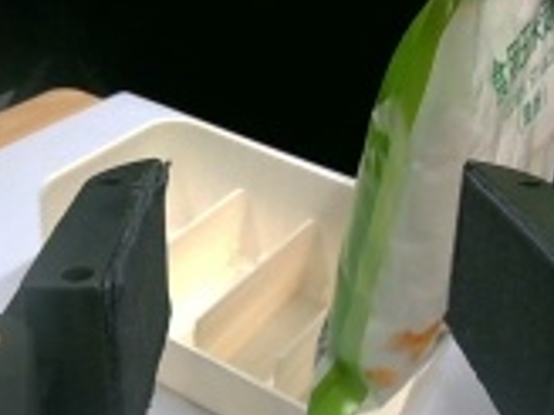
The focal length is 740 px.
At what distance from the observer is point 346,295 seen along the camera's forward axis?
227mm

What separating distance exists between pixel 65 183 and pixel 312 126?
81.1 centimetres

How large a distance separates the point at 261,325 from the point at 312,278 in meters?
0.050

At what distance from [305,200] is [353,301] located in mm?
243

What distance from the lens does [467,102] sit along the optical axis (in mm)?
193

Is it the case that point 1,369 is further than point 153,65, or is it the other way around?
point 153,65

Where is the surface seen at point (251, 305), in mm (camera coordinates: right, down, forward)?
(-15, 59, 434)

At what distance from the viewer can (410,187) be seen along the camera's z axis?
7.86 inches

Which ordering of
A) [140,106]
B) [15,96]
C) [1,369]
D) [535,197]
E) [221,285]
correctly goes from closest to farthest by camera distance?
1. [1,369]
2. [535,197]
3. [221,285]
4. [140,106]
5. [15,96]

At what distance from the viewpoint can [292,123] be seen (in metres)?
1.234

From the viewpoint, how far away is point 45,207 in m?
0.411

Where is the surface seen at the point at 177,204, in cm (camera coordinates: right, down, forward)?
(-7.0, -0.2, 51.3)

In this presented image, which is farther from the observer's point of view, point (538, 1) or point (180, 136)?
point (180, 136)

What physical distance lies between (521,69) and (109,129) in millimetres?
506

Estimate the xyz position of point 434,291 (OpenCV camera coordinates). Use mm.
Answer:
(47, 25, 219)

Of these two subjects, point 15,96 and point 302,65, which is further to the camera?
point 15,96

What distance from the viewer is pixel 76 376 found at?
3.11 inches

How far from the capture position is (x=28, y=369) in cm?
6.9

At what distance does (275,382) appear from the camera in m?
0.371

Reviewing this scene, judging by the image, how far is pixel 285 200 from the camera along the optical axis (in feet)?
1.545

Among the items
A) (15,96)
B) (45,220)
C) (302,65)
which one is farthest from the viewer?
(15,96)

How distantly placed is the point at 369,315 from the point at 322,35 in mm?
967

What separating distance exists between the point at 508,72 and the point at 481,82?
1.5 centimetres
